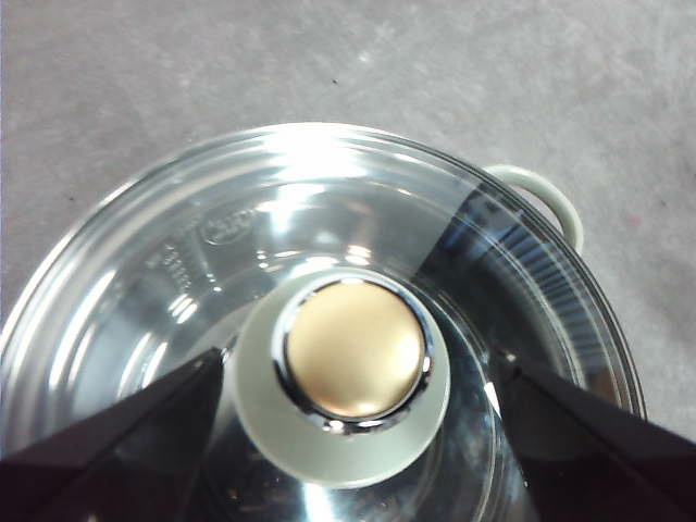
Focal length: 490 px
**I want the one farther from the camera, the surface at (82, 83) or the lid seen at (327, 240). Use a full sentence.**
Ranking the surface at (82, 83) and the lid seen at (327, 240) by depth, the farther comes out as the surface at (82, 83).

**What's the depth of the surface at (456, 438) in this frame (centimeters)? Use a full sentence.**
The camera sees the surface at (456, 438) at a depth of 28.3 centimeters.

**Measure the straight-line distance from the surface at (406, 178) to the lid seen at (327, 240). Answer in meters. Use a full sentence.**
The Euclidean distance from the surface at (406, 178) to the lid seen at (327, 240) measures 0.055 meters.

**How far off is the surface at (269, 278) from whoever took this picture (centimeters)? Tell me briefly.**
The surface at (269, 278) sits 27.3 centimeters from the camera.

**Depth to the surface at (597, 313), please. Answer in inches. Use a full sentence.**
The surface at (597, 313) lies at roughly 8.6 inches from the camera.

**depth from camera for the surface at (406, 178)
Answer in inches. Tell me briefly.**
The surface at (406, 178) is at a depth of 9.6 inches.

